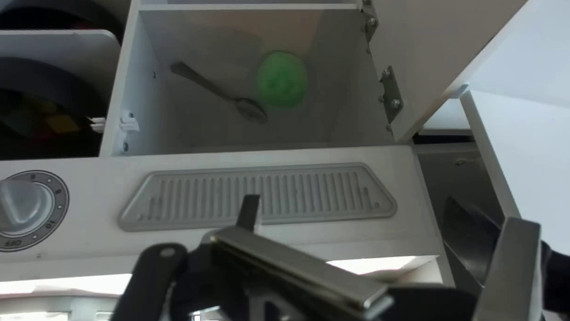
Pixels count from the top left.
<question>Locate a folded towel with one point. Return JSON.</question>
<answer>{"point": null}</answer>
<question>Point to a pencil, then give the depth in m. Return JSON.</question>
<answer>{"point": null, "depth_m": null}</answer>
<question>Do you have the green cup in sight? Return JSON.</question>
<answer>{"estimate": true}</answer>
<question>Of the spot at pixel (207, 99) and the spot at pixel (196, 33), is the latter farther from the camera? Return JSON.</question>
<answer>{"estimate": false}</answer>
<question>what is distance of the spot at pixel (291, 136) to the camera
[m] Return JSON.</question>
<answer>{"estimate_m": 0.57}</answer>
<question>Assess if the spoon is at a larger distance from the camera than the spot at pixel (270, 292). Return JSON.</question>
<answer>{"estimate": true}</answer>
